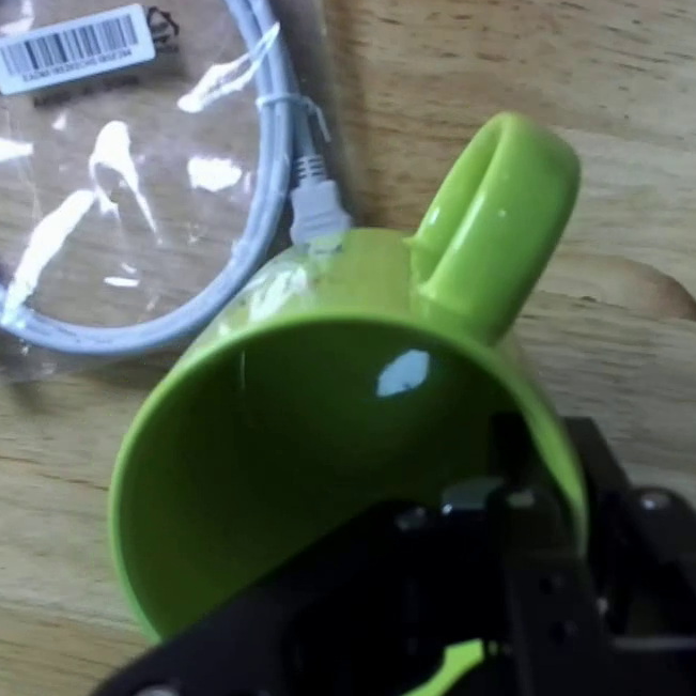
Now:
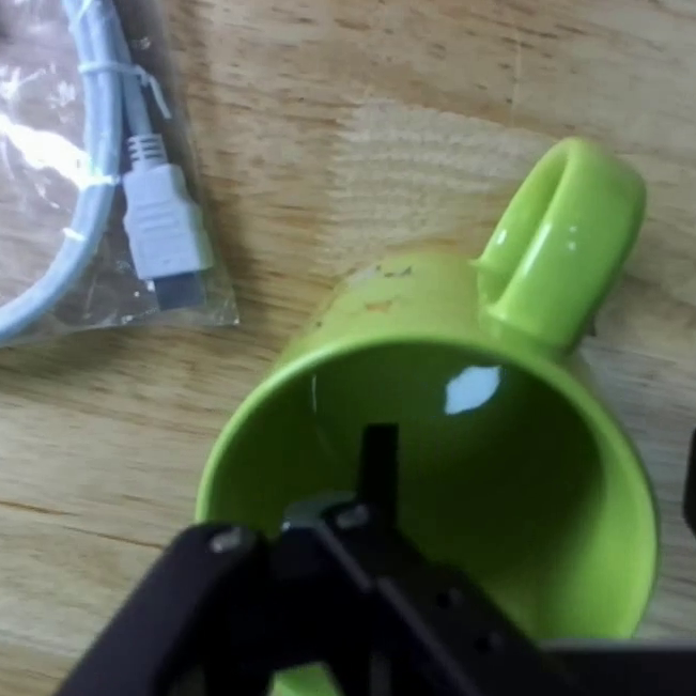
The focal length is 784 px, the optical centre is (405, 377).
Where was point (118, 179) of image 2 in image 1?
[287, 194]
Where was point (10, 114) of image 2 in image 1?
[186, 144]
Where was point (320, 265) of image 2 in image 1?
hidden
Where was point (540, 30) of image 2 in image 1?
[653, 56]
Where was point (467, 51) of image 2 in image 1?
[590, 76]
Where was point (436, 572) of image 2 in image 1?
on the gripper
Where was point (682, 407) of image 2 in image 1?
out of view
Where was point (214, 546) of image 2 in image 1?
on the gripper
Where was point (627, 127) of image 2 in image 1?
out of view
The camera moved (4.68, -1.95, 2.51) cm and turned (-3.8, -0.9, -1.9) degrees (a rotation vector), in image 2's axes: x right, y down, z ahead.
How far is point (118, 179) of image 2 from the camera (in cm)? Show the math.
Match in image 1: (287, 194)
Lens distortion: small
With the camera's turn undone = (287, 194) rotated by (3.8, 0.9, 1.9) degrees = (305, 135)
Parallax in x = 305 - 118 = 187 px
Pixels from centre = 305 - 405 = -100 px
Depth = (focal length × move right - pixels from centre × move ahead) / parallax = (784 × 4.68 - (-100) × 2.51) / 187 = (3669.12 - (-251)) / 187 = 3920.12 / 187 = 21.0 cm
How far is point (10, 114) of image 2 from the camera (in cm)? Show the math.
Match in image 1: (186, 144)
Lens distortion: small
With the camera's turn undone = (186, 144) rotated by (3.8, 0.9, 1.9) degrees = (203, 80)
Parallax in x = 203 - 10 = 193 px
Pixels from centre = 203 - 405 = -202 px
Depth = (focal length × move right - pixels from centre × move ahead) / parallax = (784 × 4.68 - (-202) × 2.51) / 193 = (3669.12 - (-507.02)) / 193 = 4176.14 / 193 = 21.6 cm
